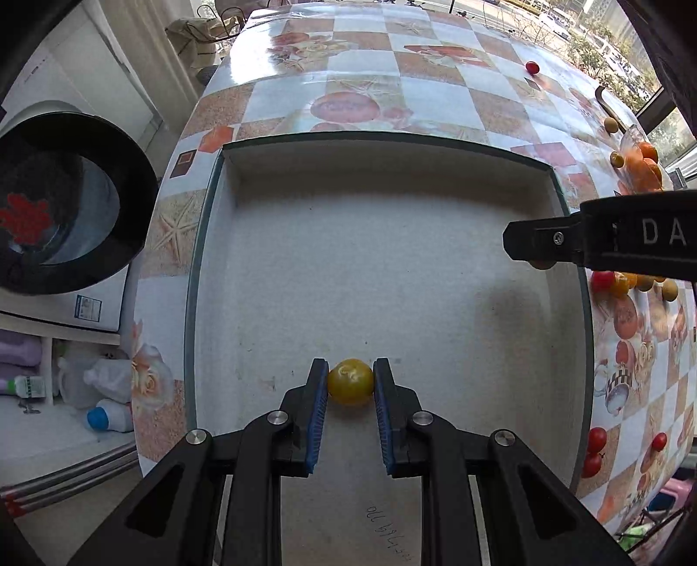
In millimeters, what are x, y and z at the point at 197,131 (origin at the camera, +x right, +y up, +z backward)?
(-130, 141, -169)

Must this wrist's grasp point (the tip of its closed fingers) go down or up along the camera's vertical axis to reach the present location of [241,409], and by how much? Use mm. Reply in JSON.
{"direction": "down", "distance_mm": 26}

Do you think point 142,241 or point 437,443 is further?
point 142,241

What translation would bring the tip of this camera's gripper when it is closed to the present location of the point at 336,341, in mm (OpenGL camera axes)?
(-8, 12, -6)

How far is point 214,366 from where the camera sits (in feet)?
0.407

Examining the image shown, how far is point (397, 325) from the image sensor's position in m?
0.138

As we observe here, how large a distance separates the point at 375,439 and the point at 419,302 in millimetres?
77

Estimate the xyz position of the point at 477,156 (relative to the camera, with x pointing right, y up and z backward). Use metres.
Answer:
(0.077, 0.086, -0.135)

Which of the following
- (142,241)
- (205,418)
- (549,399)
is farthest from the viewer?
(142,241)

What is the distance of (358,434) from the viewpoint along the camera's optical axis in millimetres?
127

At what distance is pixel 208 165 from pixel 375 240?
0.137 metres

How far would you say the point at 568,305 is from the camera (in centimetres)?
13.0

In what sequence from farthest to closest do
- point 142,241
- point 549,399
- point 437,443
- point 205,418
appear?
point 142,241
point 549,399
point 205,418
point 437,443

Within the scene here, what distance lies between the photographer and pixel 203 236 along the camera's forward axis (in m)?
0.116

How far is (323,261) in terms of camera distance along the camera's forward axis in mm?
144

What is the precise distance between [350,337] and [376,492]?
0.294 feet

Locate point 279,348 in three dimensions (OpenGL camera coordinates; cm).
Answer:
(-3.7, -2.7, -13.5)

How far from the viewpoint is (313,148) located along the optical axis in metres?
0.134

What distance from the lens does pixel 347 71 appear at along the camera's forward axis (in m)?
0.182

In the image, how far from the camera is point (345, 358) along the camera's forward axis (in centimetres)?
13.4

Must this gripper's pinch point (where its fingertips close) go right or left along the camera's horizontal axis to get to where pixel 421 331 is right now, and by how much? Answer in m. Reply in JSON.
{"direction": "right", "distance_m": 0.037}

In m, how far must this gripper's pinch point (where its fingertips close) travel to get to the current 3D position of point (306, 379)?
0.024

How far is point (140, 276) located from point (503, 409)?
25.1cm

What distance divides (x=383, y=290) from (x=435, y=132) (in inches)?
5.21

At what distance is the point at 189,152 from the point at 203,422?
0.641 feet

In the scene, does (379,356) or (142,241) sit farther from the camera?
(142,241)

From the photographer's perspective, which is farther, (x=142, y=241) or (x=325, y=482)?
(x=142, y=241)
